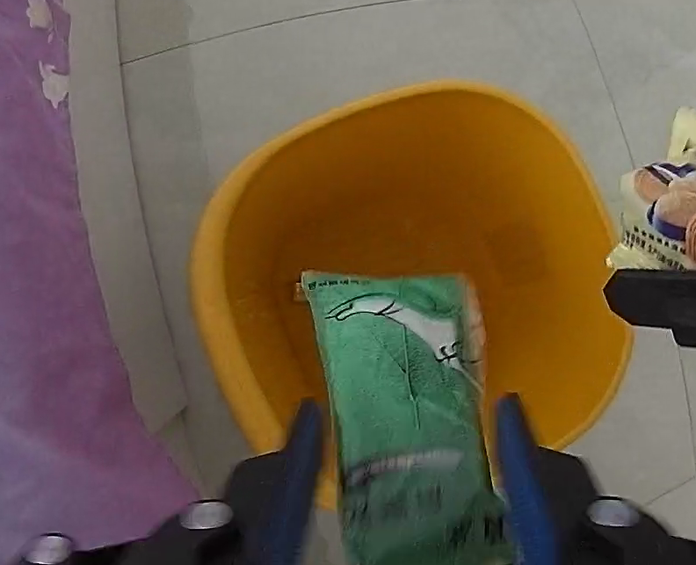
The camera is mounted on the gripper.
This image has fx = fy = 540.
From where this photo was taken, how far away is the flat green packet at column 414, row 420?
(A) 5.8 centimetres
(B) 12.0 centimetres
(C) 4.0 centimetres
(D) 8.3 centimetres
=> B
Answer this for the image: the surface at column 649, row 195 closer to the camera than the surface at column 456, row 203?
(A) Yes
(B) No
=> A
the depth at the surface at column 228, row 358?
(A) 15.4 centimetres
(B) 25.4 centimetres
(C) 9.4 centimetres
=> B
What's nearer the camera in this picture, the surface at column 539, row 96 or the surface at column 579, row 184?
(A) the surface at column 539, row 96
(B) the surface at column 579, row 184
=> B
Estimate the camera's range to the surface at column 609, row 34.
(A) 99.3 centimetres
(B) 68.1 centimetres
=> B
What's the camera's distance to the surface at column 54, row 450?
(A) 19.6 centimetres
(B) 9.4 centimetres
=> A
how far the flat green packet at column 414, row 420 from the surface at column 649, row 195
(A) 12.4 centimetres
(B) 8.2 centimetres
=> B
